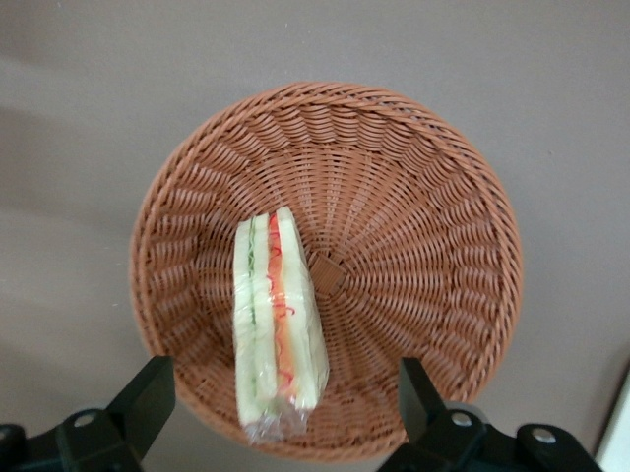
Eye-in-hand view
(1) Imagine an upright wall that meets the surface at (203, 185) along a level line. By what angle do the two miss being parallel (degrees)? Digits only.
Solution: 29
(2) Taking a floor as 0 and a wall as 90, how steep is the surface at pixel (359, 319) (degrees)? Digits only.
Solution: 6
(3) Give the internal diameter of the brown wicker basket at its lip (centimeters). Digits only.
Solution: 27.5
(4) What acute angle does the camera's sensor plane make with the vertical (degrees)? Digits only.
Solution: 81
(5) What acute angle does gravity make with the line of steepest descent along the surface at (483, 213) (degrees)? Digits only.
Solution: 26
